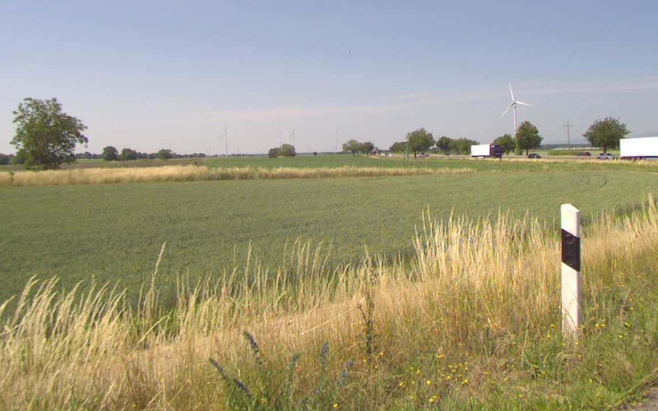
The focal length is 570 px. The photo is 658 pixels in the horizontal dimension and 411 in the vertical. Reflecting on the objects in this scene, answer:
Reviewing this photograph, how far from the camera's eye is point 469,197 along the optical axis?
3566 centimetres

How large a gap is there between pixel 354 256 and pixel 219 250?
4.49m

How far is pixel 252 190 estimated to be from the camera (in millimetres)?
41514

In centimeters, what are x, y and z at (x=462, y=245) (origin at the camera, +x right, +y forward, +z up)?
(480, 2113, -135)

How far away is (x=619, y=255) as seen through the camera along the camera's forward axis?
7839 mm

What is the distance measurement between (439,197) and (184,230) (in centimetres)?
1812

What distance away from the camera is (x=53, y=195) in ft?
132

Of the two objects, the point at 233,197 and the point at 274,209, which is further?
the point at 233,197

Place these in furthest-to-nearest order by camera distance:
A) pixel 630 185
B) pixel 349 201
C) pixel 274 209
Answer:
pixel 630 185, pixel 349 201, pixel 274 209

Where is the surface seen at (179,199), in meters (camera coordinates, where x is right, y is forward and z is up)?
(-9.49, 36.17, 0.36)

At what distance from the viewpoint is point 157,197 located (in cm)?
3719

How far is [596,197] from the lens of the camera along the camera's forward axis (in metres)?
34.3

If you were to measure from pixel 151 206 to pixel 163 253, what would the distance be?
15.2 meters

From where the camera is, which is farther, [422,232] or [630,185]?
[630,185]

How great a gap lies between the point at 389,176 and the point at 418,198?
21928mm

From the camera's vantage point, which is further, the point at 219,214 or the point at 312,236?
the point at 219,214

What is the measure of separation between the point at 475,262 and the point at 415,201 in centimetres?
1486

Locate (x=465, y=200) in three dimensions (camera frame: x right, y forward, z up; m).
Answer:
(8.18, 34.78, 0.37)

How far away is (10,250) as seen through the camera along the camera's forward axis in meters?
19.5

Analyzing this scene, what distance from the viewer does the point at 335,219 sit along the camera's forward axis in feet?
86.9

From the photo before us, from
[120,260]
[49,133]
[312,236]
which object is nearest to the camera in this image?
[120,260]

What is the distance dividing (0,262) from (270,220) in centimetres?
1187

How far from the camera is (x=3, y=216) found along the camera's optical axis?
95.3 feet
